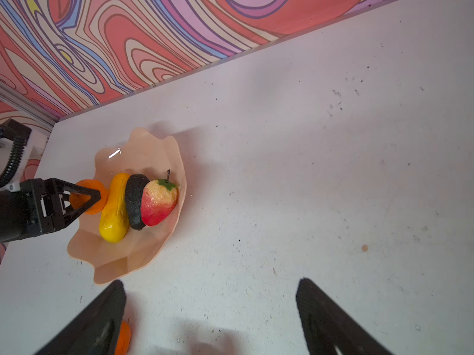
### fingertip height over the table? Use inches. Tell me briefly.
The fingertips are 8.2 inches off the table.

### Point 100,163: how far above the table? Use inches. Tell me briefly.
Point 100,163 is 2.2 inches above the table.

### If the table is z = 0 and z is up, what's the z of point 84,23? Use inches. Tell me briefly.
Measured up from the table, point 84,23 is at 6.5 inches.

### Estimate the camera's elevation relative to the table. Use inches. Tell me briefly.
The lens's height over the table is 12.0 inches.

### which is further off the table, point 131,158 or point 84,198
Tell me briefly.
The one that's higher is point 84,198.

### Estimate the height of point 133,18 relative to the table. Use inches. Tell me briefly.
Measured up from the table, point 133,18 is at 5.1 inches.

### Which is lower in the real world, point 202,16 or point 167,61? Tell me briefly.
Of point 202,16 and point 167,61, point 167,61 is lower.

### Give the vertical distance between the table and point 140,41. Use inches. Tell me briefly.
Relative to the table, the height of point 140,41 is 3.5 inches.

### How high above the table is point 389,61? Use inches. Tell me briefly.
Relative to the table, the height of point 389,61 is 0.0 inches.

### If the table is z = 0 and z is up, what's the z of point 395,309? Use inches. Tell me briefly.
Measured up from the table, point 395,309 is at 0.0 inches.

